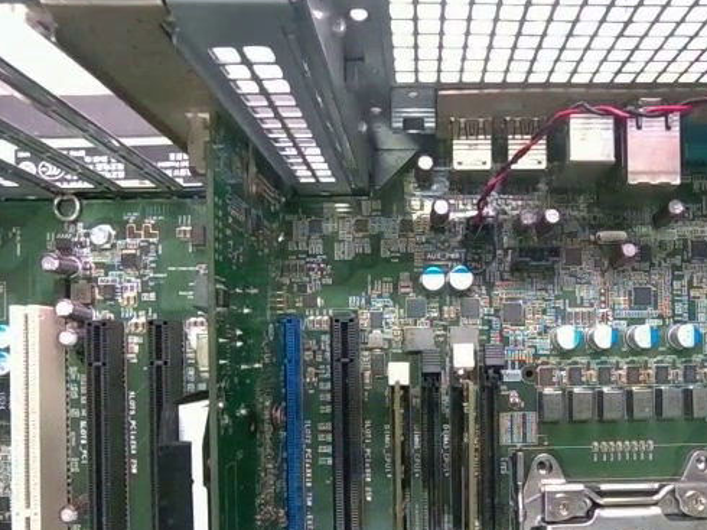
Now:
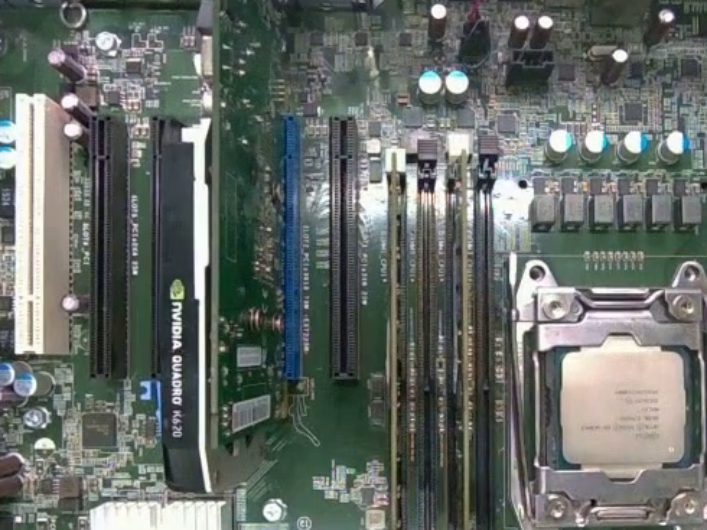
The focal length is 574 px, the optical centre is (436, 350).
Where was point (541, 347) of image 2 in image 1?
out of view
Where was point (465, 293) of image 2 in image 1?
[471, 489]
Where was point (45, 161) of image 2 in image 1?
[40, 372]
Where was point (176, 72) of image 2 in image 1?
[172, 264]
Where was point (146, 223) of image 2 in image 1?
[144, 423]
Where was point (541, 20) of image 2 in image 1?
[548, 214]
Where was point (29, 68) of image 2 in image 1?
[23, 262]
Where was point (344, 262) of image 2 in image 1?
[347, 464]
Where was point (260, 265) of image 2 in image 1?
[261, 513]
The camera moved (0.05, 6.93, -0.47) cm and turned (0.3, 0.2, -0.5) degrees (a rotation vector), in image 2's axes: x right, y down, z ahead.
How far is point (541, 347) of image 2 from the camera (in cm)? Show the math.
Same point in image 1: out of view, so can't triangulate
Estimated depth ≈ 19.8 cm
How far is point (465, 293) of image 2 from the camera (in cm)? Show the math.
Same point in image 1: (471, 489)
Lens distortion: small
With the camera's turn undone = (471, 489) rotated by (-0.3, -0.2, 0.5) degrees = (468, 492)
Disparity in y = 492 - 293 = 199 px
Pixels from centre = 492 - 350 = 142 px
Depth = (focal length · move down - pixels from centre · move ahead) / disparity = (574 · 6.93 - 142 · (-0.47)) / 199 = (3977.82 - (-66.74)) / 199 = 4044.56 / 199 = 20.3 cm
